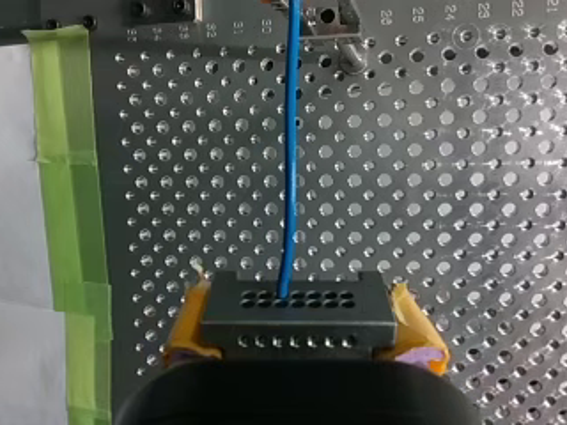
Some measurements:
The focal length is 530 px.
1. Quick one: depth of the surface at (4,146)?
~0.427 metres
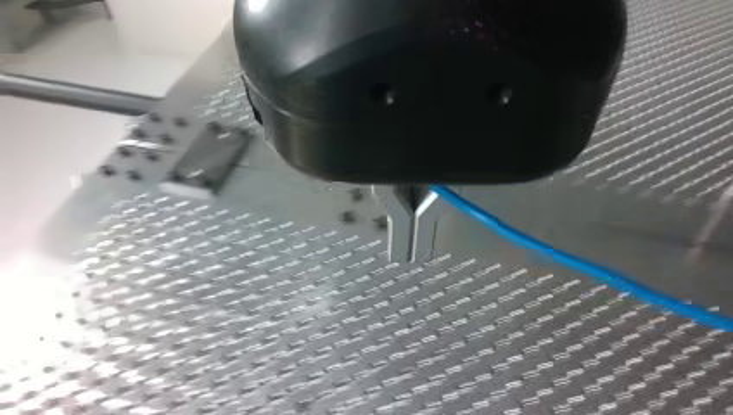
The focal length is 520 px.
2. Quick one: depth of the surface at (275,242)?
~0.445 metres
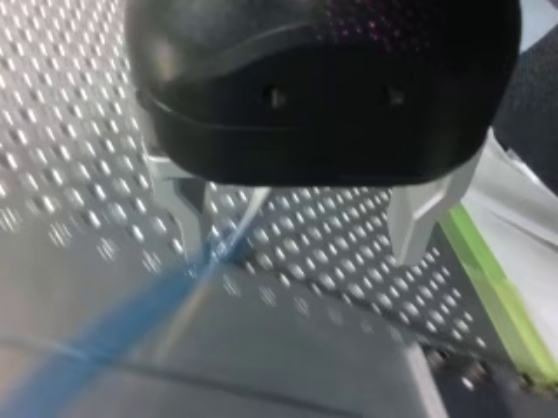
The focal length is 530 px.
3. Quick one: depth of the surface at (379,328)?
~0.289 metres
